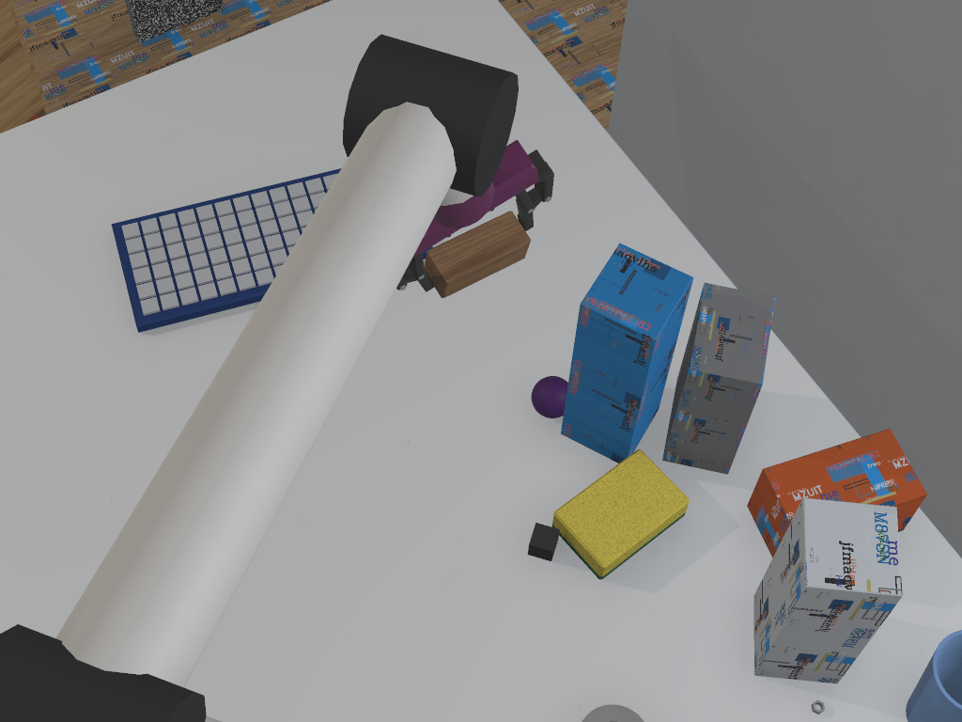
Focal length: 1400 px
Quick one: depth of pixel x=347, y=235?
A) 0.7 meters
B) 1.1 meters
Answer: A
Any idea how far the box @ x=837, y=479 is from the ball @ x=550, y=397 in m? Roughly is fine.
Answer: 0.3 meters
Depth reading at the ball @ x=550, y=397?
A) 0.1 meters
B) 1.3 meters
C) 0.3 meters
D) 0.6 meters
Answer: B
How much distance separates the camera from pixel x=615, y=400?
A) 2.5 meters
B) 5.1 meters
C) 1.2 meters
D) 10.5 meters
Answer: C
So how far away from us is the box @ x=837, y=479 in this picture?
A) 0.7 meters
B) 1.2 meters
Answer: B
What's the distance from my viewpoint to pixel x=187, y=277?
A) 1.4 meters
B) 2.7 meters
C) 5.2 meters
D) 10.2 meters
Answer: A
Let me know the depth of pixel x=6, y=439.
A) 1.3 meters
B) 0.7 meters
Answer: A
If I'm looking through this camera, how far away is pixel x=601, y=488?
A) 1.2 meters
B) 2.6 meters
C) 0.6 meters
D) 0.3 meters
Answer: A
